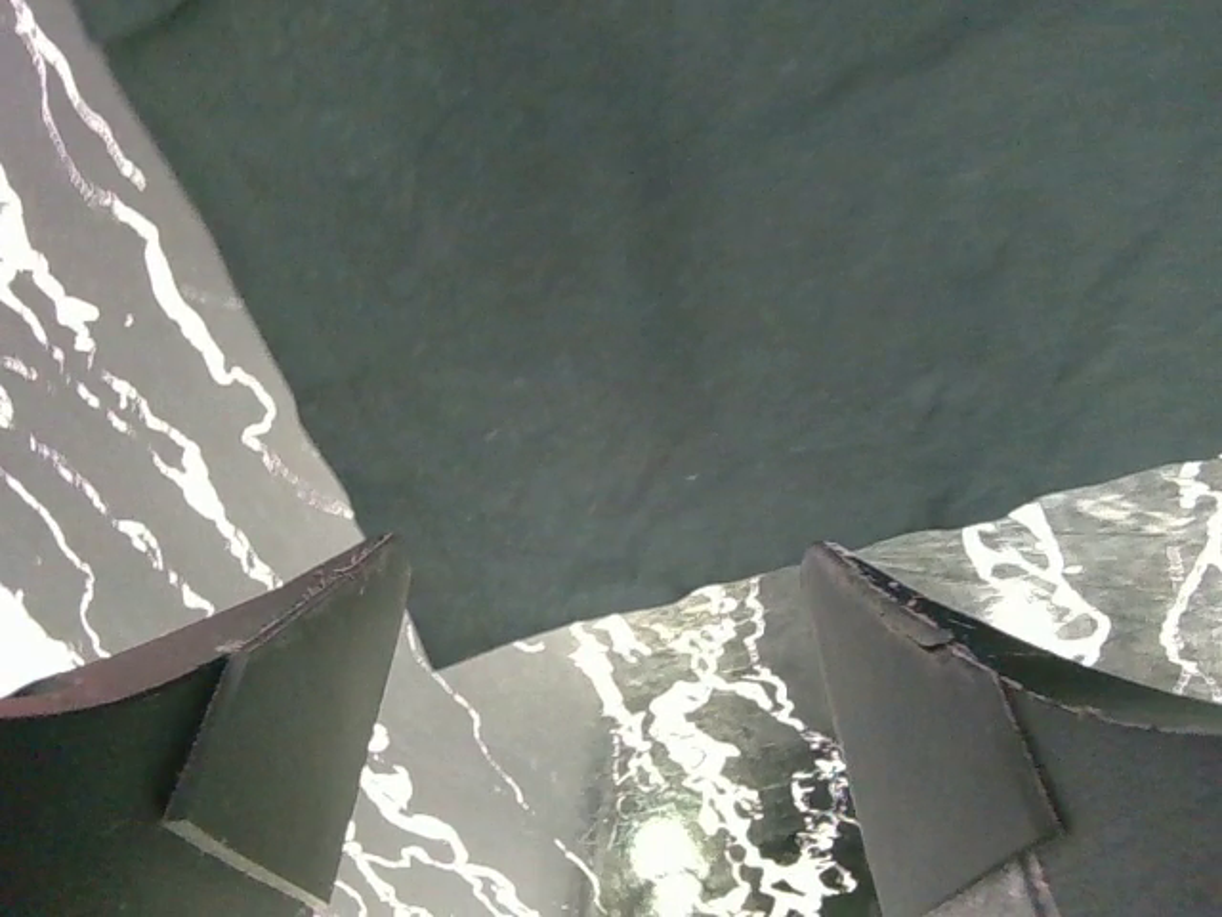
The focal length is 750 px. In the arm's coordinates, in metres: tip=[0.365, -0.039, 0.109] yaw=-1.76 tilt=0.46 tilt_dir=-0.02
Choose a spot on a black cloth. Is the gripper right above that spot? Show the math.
Black cloth: at (642, 297)
Going straight down, the gripper lands at: (633, 404)
Gap right in the image ~ 0.002 m
Gap up in the image ~ 0.034 m
Image right, in the arm's axes = (cos(yaw), sin(yaw)) = (cos(-1.76), sin(-1.76)) = (-0.188, -0.982)
Image up, in the arm's axes = (-sin(yaw), cos(yaw)) = (0.982, -0.188)
Move = gap right * image right + gap up * image up = 0.002 * (-0.188, -0.982) + 0.034 * (0.982, -0.188) = (0.033, -0.008) m
Target = tip + move = (0.365, -0.039) + (0.033, -0.008) = (0.398, -0.047) m
Distance to move = sqrt(0.033**2 + (-0.008)**2) = 0.034 m
Lined up (within 0.02 m)? 0.034 >= 0.02, so no
